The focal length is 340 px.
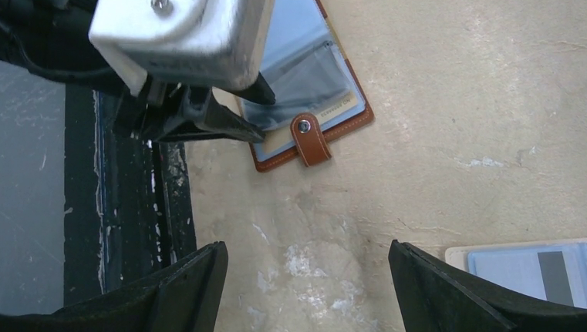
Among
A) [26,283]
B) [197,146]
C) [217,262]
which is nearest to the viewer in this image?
[217,262]

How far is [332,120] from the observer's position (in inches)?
10.10

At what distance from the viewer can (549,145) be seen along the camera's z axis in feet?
0.67

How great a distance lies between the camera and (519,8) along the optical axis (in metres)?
0.23

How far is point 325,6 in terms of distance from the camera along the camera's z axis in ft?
0.97

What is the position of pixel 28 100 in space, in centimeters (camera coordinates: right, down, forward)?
(-31.5, -7.8, 41.8)

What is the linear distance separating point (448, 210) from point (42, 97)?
45.5 centimetres

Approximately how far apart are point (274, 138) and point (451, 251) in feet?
0.51

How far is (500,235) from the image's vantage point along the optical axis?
202 millimetres

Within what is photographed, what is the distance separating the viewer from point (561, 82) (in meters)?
0.21

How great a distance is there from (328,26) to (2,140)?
40.9cm

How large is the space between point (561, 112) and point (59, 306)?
443 millimetres

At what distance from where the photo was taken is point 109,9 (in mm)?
110

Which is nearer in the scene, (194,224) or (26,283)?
(194,224)

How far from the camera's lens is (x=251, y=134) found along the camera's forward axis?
0.24 m

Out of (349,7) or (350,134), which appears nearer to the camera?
(350,134)

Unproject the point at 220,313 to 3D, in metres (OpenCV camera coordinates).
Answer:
(-0.058, 0.118, 0.265)

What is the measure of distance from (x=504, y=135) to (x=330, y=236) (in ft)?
0.45

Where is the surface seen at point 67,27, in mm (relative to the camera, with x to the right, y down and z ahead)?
(-99, -61, 155)

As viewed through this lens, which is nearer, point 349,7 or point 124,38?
point 124,38

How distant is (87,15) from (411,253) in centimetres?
17.1

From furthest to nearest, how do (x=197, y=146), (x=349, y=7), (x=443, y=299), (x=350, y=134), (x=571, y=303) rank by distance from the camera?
(x=197, y=146) → (x=349, y=7) → (x=350, y=134) → (x=571, y=303) → (x=443, y=299)

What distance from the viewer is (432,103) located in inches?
9.41
